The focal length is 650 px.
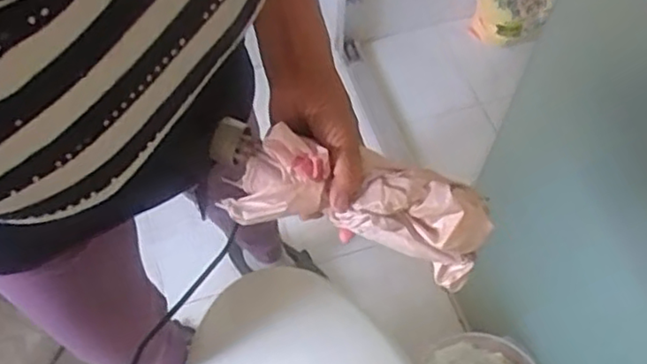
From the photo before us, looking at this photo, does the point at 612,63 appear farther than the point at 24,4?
Yes

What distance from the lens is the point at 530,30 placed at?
1.736m

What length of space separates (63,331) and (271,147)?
40.7 cm

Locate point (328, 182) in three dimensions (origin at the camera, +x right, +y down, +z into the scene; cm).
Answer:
(0.4, 0.0, 53.3)

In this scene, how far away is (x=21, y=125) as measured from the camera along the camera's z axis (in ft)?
0.931

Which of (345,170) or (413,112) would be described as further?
(413,112)

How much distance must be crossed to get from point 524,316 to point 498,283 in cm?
8.0

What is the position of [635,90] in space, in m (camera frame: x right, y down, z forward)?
(0.351, -0.103, 0.733)

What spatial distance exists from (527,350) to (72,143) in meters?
0.972

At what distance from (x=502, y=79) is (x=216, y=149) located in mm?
1363

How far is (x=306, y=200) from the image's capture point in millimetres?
527

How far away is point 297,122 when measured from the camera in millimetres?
550

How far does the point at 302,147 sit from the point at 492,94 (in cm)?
134.9

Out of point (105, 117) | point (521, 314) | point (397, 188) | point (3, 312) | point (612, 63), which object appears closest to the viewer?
point (105, 117)

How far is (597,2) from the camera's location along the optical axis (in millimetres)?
753

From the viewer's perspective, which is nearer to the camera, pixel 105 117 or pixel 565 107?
pixel 105 117

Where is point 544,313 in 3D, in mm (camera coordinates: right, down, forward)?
(353, 209, 1038)

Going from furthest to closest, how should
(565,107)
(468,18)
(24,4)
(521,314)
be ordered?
1. (468,18)
2. (521,314)
3. (565,107)
4. (24,4)

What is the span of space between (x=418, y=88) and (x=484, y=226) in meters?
1.434

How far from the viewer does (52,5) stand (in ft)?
0.828

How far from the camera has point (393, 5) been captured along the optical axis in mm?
1953

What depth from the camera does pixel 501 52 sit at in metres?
1.787

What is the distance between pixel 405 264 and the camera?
4.718ft
